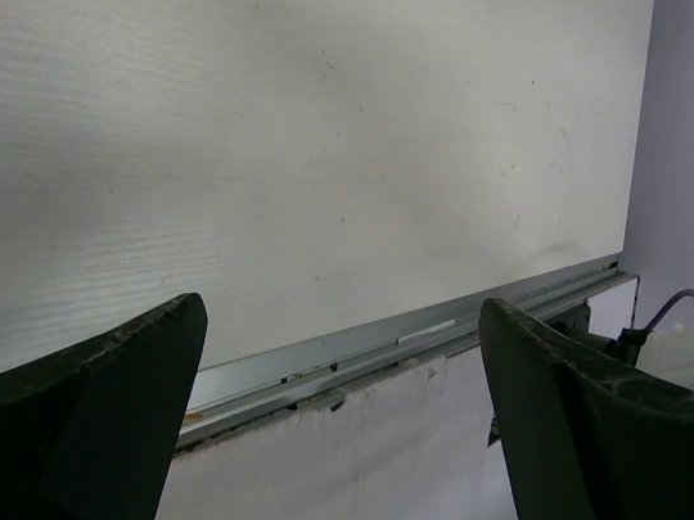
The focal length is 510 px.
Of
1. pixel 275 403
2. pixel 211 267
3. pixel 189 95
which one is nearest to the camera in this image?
pixel 189 95

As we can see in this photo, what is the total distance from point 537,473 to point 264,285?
18.9 centimetres

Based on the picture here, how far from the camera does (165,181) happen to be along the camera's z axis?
0.724 feet

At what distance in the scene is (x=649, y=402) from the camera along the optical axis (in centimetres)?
7.0

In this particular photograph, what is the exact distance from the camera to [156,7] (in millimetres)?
205

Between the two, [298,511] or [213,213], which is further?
[298,511]

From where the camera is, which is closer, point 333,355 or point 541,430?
point 541,430

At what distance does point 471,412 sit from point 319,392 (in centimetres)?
19.1

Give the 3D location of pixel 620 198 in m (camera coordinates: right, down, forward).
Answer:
(0.352, -0.079, 0.637)

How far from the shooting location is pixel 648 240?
0.709 metres

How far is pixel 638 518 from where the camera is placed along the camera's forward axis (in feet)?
0.219

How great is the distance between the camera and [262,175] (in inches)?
10.05

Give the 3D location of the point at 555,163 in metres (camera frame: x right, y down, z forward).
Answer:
(0.205, -0.095, 0.488)

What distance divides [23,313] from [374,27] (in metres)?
0.232

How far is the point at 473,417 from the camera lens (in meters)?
0.452

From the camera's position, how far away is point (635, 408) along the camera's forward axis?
6.6cm

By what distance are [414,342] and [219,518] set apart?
17.7cm

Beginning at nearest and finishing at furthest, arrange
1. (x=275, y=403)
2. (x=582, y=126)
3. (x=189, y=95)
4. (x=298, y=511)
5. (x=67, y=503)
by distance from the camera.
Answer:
(x=67, y=503), (x=189, y=95), (x=275, y=403), (x=298, y=511), (x=582, y=126)

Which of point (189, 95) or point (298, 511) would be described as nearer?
point (189, 95)

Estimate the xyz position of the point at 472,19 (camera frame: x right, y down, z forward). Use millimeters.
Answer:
(90, -173, 356)

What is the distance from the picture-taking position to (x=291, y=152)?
0.265 meters

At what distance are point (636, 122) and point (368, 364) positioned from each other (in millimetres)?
530

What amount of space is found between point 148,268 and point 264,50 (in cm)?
11.8
